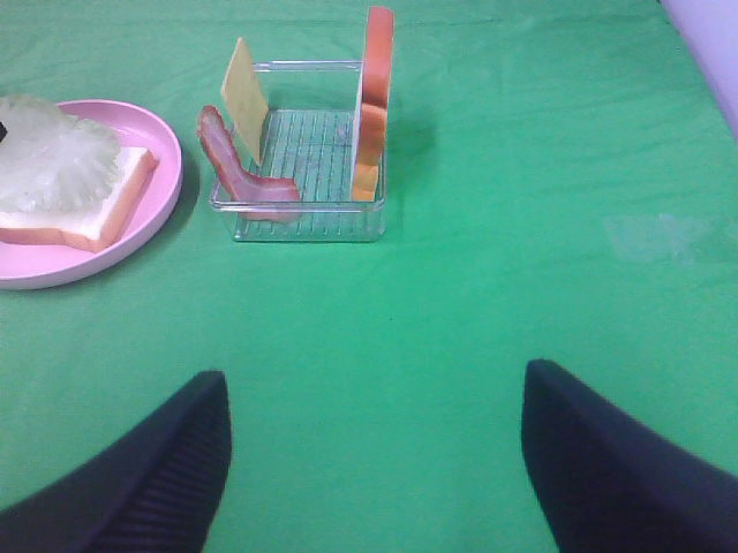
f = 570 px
### Along the approach vector, what's the offset from the TCP to the bacon at pixel (247, 187)?
0.362 metres.

### Along the approach vector, what's the offset from the TCP to the plate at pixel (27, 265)?
0.321 metres.

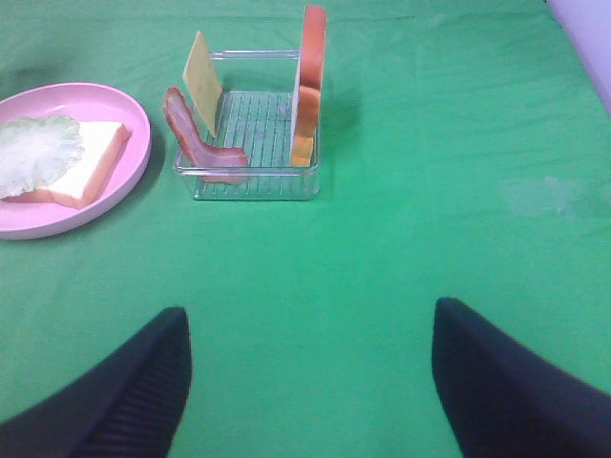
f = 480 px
### Along the approach vector, what's the offset from the TCP to the bacon strip at pixel (202, 155)?
0.359 metres.

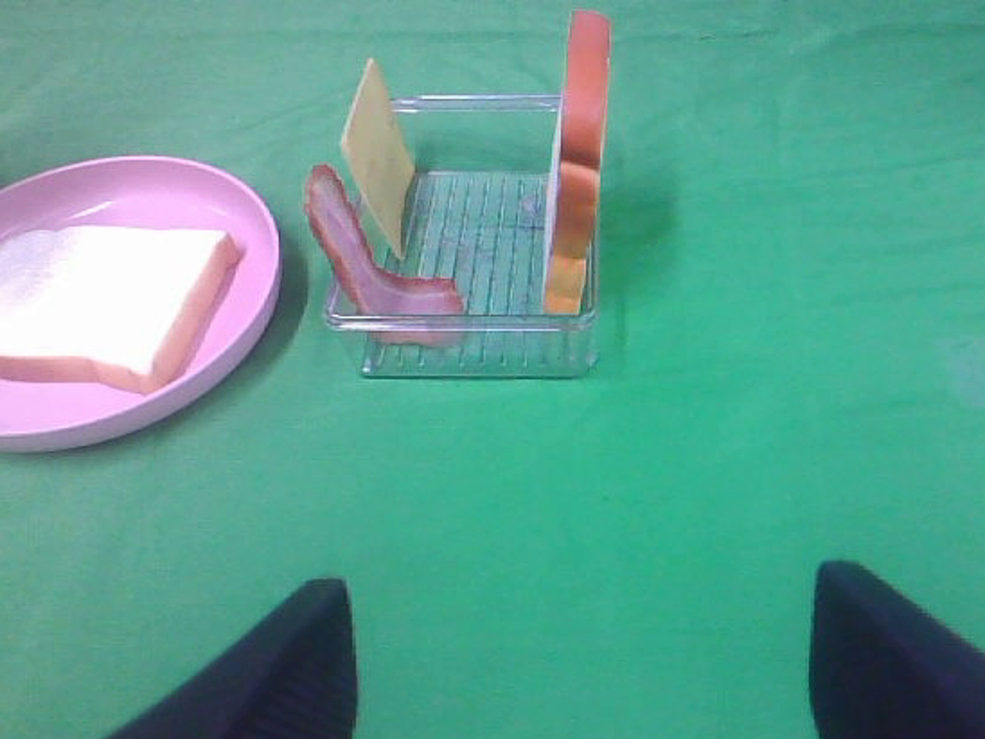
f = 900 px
### Along the approach vector, what's the offset from the TCP to the bread slice at pixel (101, 304)?
0.359 metres.

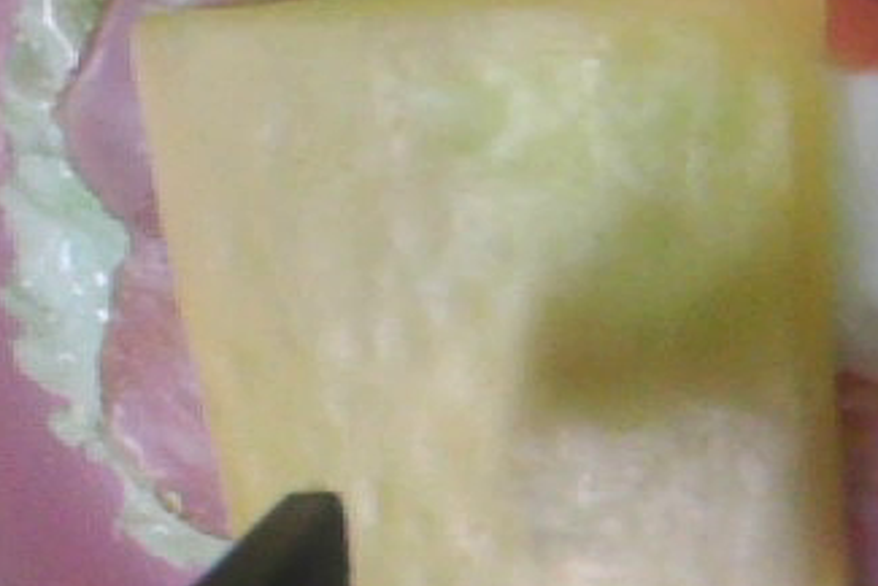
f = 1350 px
### Along the approach vector, what's the offset from the TCP to the yellow cheese slice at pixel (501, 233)?
0.027 metres.

